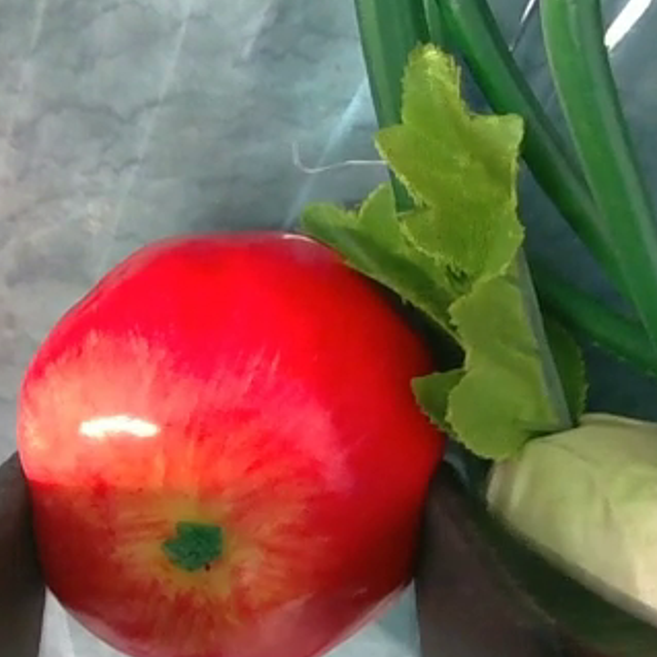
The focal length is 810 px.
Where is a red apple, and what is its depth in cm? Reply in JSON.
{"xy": [231, 450], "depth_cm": 11.3}
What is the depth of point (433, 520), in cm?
12.0
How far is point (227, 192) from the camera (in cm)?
17.8
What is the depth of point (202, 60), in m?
0.168
